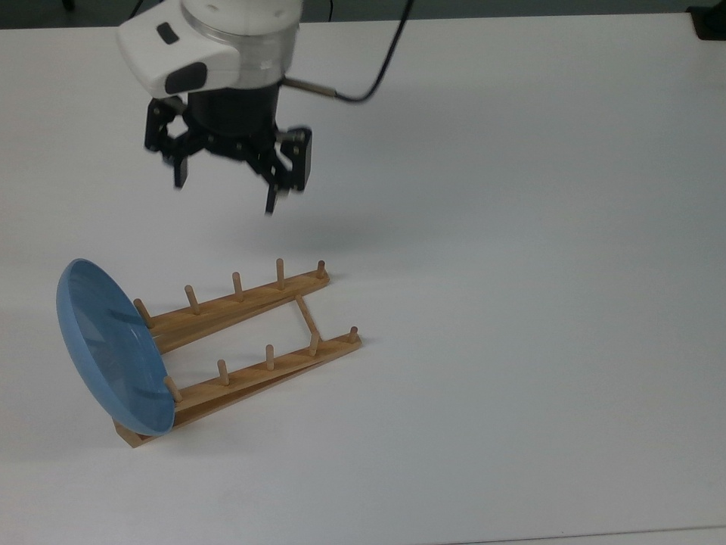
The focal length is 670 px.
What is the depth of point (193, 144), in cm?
59.6
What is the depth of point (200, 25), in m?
0.469
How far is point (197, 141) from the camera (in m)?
0.591
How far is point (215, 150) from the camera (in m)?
0.604
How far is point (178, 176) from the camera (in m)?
0.643
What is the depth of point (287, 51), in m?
0.502
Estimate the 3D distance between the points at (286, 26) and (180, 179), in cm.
22.2
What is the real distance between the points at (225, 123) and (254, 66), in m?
0.064
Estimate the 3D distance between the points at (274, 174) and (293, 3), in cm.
17.5
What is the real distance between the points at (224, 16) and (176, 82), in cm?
5.7
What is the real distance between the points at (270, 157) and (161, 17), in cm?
16.7
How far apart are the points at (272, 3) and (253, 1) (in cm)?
1.4
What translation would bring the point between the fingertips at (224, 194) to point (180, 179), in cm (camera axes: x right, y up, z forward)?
-4.1, 1.3, -1.4
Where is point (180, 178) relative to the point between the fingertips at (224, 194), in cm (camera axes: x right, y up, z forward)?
-4.1, 1.4, -1.4
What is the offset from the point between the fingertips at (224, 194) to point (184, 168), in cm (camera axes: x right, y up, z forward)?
-3.8, 2.4, -0.7
